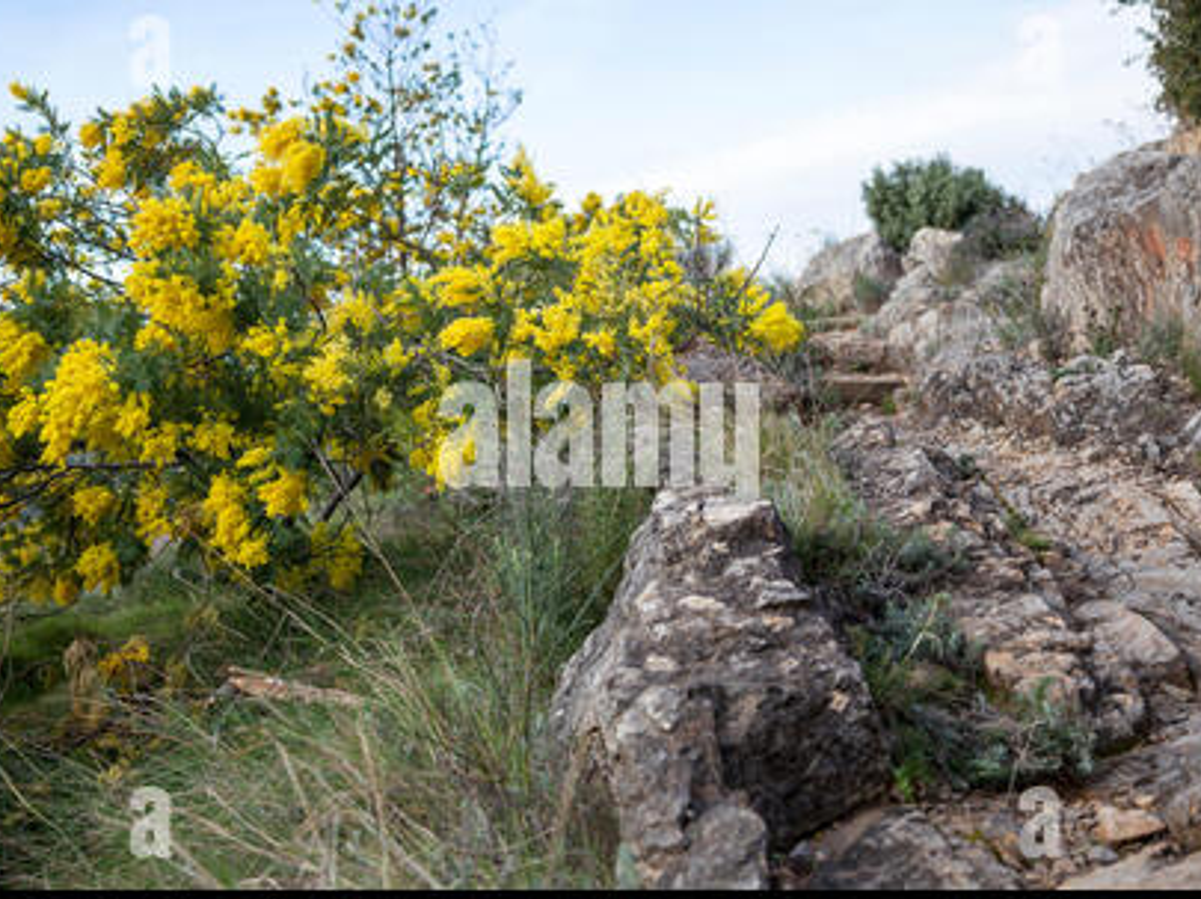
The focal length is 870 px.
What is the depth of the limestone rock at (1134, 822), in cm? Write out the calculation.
Edges: (1095, 824), (1165, 827)
Actual size ≈ 15.6 cm
Size in pixels = √((1165 - 1095)² + (827 - 824)²) = 70 px
Distance from the camera = focal length · actual size / size in pixels = 870 · 15.6 / 70 = 193.9 cm
